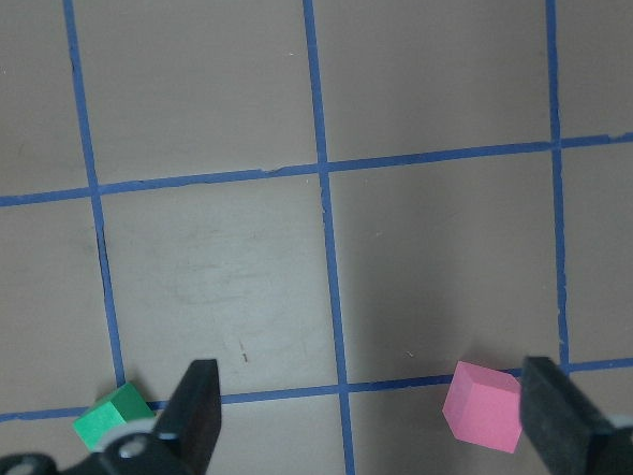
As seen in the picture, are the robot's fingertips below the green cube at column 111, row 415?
No.

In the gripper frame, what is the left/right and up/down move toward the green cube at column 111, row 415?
Left 23.8 cm; down 19.5 cm.

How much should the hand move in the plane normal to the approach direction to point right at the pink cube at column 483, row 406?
Right 12.2 cm; down 17.3 cm.

